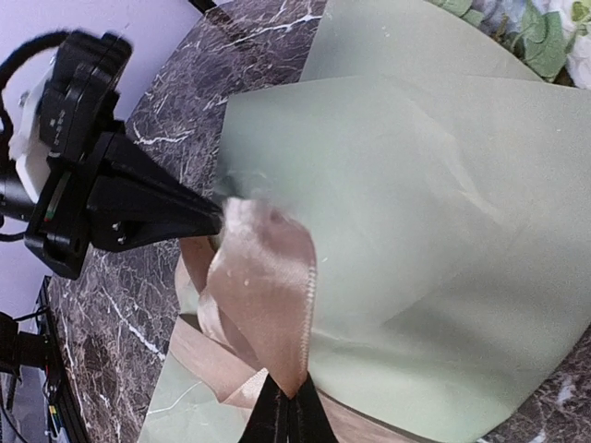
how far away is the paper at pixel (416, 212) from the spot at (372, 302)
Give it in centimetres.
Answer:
About 5 cm, straight-line.
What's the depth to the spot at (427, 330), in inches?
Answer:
I'd say 5 in.
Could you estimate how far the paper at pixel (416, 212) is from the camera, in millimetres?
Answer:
Estimated at 137 mm.
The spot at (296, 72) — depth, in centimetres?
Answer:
That's 30 cm.
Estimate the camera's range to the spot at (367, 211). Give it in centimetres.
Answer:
Roughly 15 cm.
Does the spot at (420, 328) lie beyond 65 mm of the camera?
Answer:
Yes
